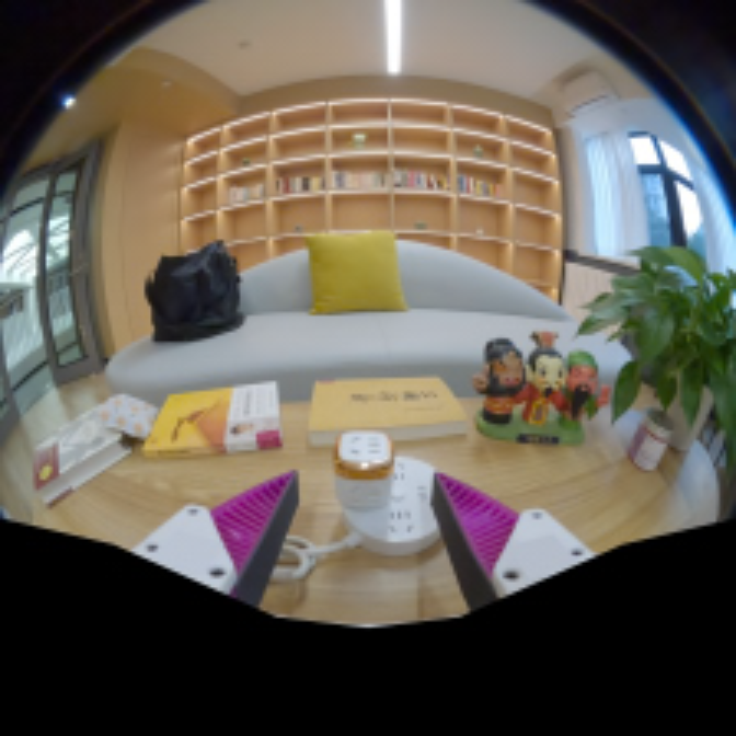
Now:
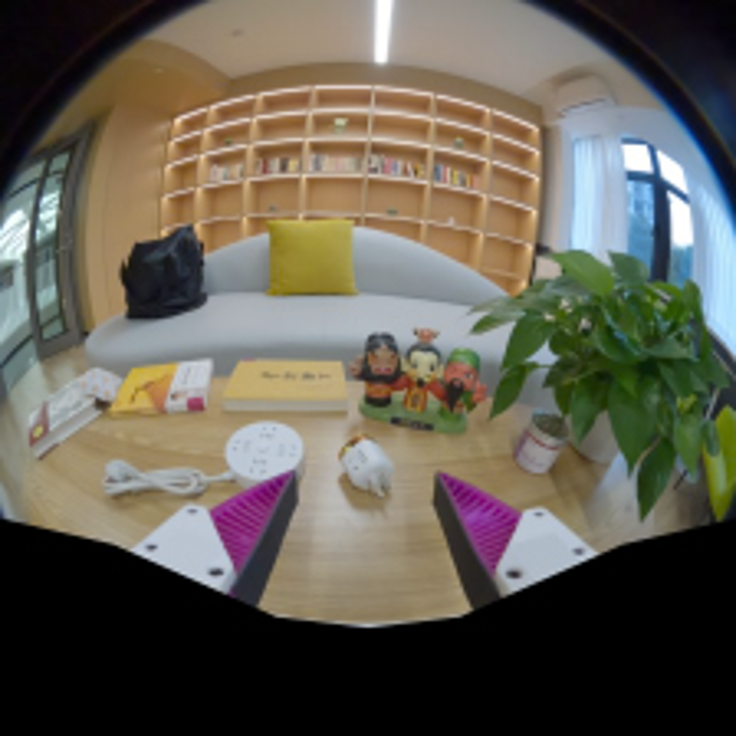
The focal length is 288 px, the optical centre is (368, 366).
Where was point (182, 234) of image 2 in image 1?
[213, 249]
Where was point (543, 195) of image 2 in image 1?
[564, 199]
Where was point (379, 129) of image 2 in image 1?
[399, 143]
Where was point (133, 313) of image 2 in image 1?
[160, 336]
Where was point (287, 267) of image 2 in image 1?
[331, 283]
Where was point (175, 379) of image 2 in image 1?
[233, 407]
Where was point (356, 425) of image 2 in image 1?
[481, 448]
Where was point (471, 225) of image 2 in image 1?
[499, 234]
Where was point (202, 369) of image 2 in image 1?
[266, 394]
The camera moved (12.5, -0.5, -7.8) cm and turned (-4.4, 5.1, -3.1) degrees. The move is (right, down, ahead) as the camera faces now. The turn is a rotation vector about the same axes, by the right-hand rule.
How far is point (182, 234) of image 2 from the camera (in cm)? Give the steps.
Match in image 1: (213, 249)
Lens distortion: too large to triangulate
Depth ~ 89.1 cm
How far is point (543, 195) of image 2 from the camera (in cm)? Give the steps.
Match in image 1: (564, 199)
Lens distortion: too large to triangulate
Depth ~ 215.8 cm
